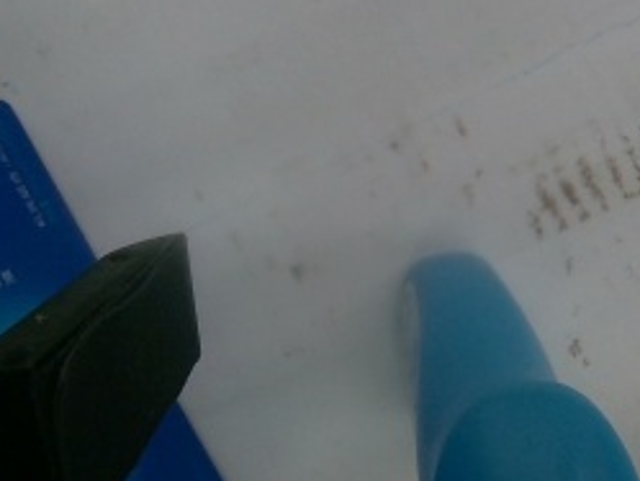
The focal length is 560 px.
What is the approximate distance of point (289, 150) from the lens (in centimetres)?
26.0

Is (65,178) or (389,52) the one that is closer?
(389,52)

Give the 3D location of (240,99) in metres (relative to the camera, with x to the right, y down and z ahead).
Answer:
(-0.035, -0.065, 0.257)

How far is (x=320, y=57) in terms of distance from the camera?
0.25 meters

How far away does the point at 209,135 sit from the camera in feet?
0.86

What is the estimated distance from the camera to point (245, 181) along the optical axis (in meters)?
0.27

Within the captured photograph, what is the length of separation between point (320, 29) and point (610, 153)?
14.7cm

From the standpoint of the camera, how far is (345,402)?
0.937 feet

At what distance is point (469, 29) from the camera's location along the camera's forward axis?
242 mm

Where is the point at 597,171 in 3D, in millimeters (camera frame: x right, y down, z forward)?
(132, -33, 250)

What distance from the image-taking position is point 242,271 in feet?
0.90

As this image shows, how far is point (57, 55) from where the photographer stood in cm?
26.0

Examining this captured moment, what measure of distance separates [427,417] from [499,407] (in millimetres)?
26

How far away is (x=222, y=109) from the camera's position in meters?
0.26

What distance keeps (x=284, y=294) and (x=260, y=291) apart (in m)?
0.01

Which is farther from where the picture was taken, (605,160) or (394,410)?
(394,410)

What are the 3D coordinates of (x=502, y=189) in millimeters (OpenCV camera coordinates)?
(87, -24, 256)

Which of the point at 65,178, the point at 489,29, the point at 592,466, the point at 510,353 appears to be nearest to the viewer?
the point at 592,466

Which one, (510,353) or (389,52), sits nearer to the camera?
(510,353)

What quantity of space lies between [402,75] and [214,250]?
0.12 m

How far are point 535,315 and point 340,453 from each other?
123 mm

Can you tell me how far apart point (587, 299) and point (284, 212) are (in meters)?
0.15

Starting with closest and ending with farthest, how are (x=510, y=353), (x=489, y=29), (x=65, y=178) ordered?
(x=510, y=353), (x=489, y=29), (x=65, y=178)
